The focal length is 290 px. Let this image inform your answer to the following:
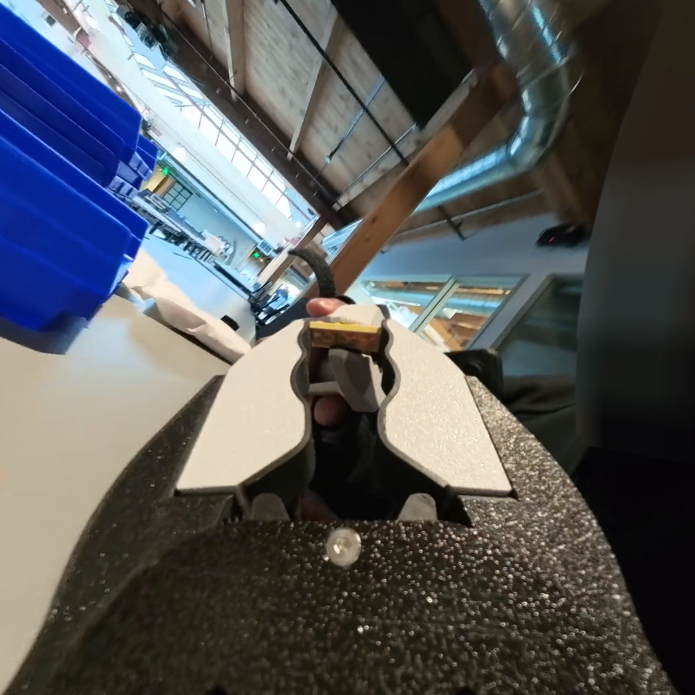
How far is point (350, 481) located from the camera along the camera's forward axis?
1.059 feet

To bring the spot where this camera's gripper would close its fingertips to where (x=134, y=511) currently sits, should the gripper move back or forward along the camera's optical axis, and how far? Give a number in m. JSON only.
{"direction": "back", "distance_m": 0.086}

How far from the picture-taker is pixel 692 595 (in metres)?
0.16

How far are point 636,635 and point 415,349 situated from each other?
0.08 meters

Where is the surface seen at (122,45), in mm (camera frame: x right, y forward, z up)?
(-3641, 4727, 4891)

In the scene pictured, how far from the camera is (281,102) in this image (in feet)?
15.62

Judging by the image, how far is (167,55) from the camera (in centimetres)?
455.0

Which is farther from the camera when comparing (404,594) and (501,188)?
(501,188)

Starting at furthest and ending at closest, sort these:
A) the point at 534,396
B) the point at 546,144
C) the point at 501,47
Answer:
the point at 546,144
the point at 501,47
the point at 534,396

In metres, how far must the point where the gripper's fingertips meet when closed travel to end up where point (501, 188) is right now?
3.86

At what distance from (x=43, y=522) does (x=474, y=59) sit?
271.6 cm

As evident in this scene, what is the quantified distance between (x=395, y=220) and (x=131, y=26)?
5.71m

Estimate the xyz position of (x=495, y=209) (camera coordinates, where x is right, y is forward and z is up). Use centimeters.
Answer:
(172.3, 339.7, 160.9)

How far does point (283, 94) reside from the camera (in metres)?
4.55

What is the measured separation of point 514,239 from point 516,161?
112.9 cm

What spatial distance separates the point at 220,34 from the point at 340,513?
21.189 ft

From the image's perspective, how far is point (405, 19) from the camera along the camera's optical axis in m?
1.68

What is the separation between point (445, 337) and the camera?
3.24 metres

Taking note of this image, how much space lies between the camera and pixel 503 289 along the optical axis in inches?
106.54

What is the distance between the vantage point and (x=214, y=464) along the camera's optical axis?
0.07 metres

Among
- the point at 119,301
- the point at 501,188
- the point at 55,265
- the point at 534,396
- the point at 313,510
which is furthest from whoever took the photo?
the point at 501,188

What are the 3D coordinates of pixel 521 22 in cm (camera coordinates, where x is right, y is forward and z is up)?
(81.6, 137.1, 152.7)

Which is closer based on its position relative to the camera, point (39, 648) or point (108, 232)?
point (39, 648)

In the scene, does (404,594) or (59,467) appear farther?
(59,467)

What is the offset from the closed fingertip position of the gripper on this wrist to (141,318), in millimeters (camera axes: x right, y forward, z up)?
(-270, 241, 28)

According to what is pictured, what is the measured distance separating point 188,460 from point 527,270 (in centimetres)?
291.4

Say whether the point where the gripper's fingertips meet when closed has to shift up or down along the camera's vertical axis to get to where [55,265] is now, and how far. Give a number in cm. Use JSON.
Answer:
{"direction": "up", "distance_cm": 4.6}
